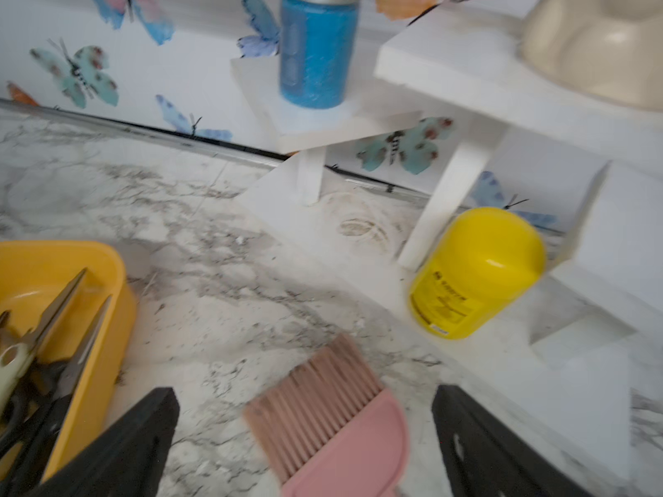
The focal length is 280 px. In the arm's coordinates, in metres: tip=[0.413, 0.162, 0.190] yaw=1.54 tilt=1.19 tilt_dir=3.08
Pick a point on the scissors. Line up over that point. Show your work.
Scissors: pixel (37, 432)
Where the gripper would land: (278, 466)
Error right in the picture ≈ -0.187 m
Error up in the picture ≈ 0.015 m
Picture right, in the arm's axes = (cos(yaw), sin(yaw)) = (cos(1.54), sin(1.54)) = (0.031, 1.000)
Picture up, in the arm's axes = (-sin(yaw), cos(yaw)) = (-1.000, 0.031)
Move = error right × picture right + error up × picture up = -0.187 × (0.031, 1.000) + 0.015 × (-1.000, 0.031) = (-0.021, -0.187) m
New position = tip + move = (0.413, 0.162) + (-0.021, -0.187) = (0.392, -0.025) m
Length of the move = √((-0.021)² + (-0.187)²) = 0.188 m
Lined up before the move (within 0.02 m)? 0.188 ≥ 0.02, so no
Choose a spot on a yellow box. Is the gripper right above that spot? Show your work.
Yellow box: pixel (9, 275)
Where the gripper would land: (278, 466)
Error right in the picture ≈ -0.277 m
Error up in the picture ≈ 0.138 m
Picture right, in the arm's axes = (cos(yaw), sin(yaw)) = (cos(1.54), sin(1.54)) = (0.031, 1.000)
Picture up, in the arm's axes = (-sin(yaw), cos(yaw)) = (-1.000, 0.031)
Move = error right × picture right + error up × picture up = -0.277 × (0.031, 1.000) + 0.138 × (-1.000, 0.031) = (-0.147, -0.273) m
New position = tip + move = (0.413, 0.162) + (-0.147, -0.273) = (0.266, -0.111) m
Length of the move = √((-0.147)² + (-0.273)²) = 0.310 m
Lined up (within 0.02 m)? 0.310 ≥ 0.02, so no
